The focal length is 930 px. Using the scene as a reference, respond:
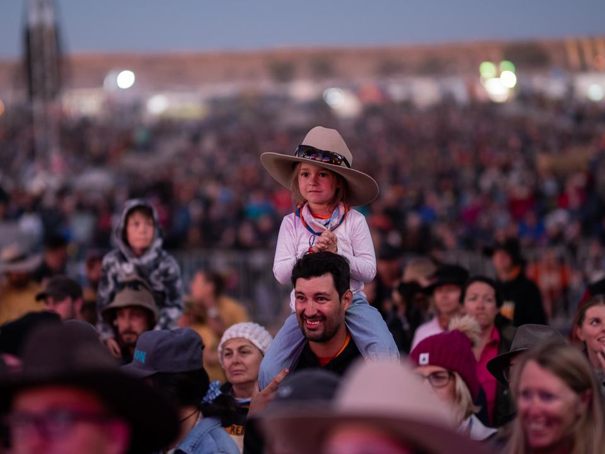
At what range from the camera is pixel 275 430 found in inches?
110

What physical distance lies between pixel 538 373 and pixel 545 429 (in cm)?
21

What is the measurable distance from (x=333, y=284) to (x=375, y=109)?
55001 mm

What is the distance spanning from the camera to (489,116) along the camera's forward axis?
47714mm

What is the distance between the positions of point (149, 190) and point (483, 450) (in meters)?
22.9

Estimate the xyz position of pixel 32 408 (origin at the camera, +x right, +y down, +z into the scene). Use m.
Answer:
(-0.82, 0.55, 2.79)

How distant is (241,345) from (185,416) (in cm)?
150

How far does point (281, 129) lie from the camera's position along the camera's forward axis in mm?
52020

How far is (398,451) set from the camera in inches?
102

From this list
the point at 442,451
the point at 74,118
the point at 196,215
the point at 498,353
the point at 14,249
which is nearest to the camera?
the point at 442,451

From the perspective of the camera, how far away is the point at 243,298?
16474mm

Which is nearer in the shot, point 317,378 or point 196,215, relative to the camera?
point 317,378

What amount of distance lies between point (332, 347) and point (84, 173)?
34.8m

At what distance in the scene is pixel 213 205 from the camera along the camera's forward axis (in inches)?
895

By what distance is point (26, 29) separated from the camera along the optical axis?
24770 mm

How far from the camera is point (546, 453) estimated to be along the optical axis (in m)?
3.65

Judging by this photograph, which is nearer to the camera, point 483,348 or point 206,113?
point 483,348

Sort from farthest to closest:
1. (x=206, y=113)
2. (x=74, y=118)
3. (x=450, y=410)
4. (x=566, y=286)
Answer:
(x=206, y=113)
(x=74, y=118)
(x=566, y=286)
(x=450, y=410)

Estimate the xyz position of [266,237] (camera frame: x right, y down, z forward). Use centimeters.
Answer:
(-71, 20, 1816)

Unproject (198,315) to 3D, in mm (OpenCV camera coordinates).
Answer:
(-1011, 859, 8956)

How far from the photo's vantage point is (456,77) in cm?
7627

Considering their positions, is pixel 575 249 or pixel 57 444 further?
pixel 575 249

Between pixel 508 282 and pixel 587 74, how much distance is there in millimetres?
64674
